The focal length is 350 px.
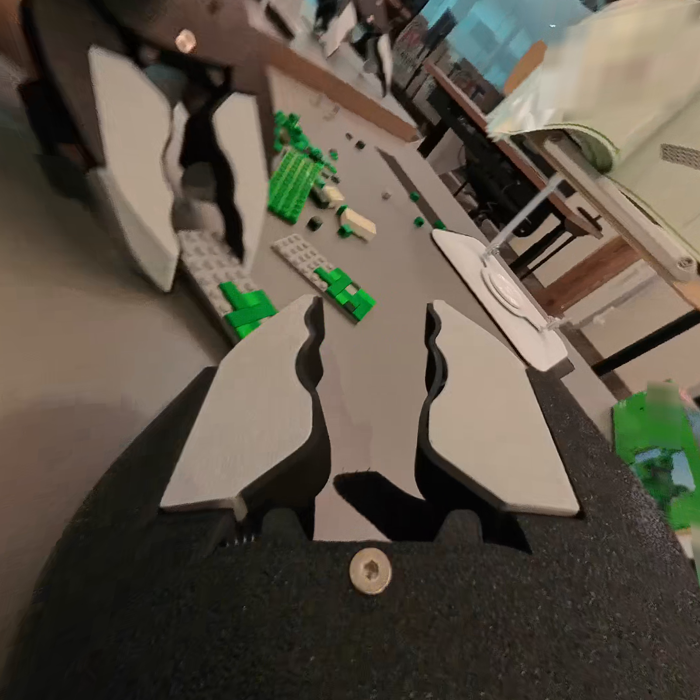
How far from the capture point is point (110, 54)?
131 millimetres

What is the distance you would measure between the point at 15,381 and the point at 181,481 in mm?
101

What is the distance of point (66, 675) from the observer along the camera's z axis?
0.159 ft

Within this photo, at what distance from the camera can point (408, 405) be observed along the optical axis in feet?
0.762

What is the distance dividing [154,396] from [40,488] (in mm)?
43

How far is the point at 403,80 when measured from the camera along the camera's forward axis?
4353 millimetres

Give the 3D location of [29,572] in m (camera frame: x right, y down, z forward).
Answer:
(-0.087, 0.060, 0.107)

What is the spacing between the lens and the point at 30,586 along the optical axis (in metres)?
0.106

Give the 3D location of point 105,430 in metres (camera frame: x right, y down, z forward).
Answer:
(-0.086, 0.028, 0.134)

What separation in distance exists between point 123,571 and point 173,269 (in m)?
0.140

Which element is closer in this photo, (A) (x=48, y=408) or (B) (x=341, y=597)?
(B) (x=341, y=597)

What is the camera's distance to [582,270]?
211.1 cm

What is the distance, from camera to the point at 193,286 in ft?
0.622

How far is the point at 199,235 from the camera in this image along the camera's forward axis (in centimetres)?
18.7

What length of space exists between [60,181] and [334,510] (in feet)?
0.682

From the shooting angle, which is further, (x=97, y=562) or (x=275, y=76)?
(x=275, y=76)

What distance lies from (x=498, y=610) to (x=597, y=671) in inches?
0.45

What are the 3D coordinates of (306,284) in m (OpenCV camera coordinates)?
(-0.029, -0.047, 0.244)

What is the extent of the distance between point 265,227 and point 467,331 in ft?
0.647

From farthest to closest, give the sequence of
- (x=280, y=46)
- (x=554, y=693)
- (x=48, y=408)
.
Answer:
(x=280, y=46) → (x=48, y=408) → (x=554, y=693)

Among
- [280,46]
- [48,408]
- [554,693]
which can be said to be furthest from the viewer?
[280,46]

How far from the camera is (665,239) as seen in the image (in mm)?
310
